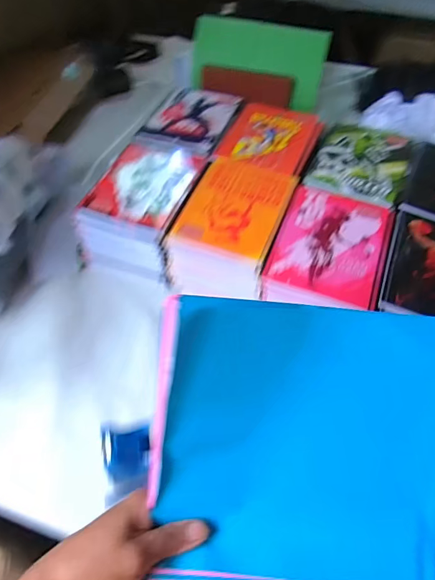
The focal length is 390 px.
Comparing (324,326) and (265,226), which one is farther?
(265,226)

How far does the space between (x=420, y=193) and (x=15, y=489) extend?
0.745 m

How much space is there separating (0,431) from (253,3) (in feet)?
5.333

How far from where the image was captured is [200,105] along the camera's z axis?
790 mm

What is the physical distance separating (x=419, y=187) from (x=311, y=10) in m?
2.047

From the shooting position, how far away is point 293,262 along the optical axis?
1.830 ft

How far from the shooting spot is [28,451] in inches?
20.91

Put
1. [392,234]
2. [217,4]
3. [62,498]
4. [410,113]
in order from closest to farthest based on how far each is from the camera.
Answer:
[62,498], [392,234], [410,113], [217,4]

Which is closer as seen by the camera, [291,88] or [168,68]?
[291,88]

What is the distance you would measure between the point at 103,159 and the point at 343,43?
1.985 m

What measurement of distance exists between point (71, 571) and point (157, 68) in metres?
1.132

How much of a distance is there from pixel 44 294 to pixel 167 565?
0.474 meters

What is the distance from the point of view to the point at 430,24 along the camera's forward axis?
6.207 feet

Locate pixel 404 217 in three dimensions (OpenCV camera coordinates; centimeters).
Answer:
(29.4, -11.4, 61.4)

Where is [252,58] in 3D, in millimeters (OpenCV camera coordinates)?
(74, -487, 821)

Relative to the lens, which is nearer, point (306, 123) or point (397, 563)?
point (397, 563)

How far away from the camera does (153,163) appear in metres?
0.688

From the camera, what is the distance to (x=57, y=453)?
1.740 ft

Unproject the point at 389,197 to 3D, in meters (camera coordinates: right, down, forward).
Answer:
(0.280, -0.150, 0.634)

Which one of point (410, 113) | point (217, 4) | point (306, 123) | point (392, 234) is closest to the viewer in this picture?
point (392, 234)

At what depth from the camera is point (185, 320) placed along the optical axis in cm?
25.9

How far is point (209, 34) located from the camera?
31.93 inches

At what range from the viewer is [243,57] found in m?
0.823
